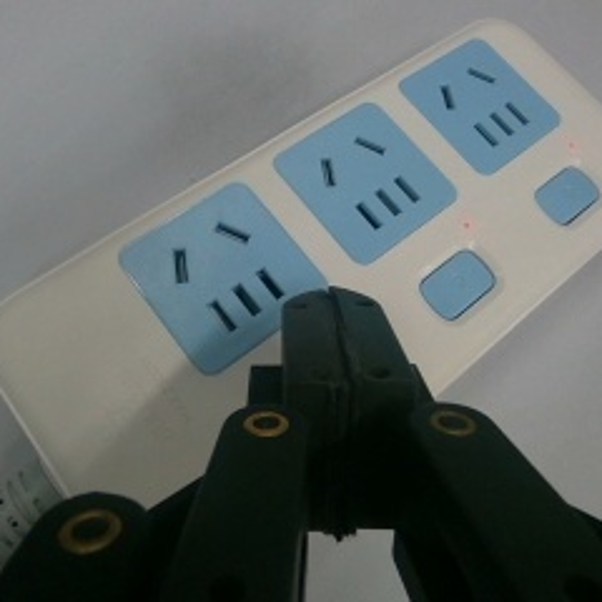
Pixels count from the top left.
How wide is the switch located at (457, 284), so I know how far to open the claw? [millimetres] 11 mm
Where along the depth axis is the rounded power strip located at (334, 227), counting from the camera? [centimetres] 12.5 cm
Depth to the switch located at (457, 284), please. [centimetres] 12.5 cm
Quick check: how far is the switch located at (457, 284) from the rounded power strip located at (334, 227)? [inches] 1.2 in
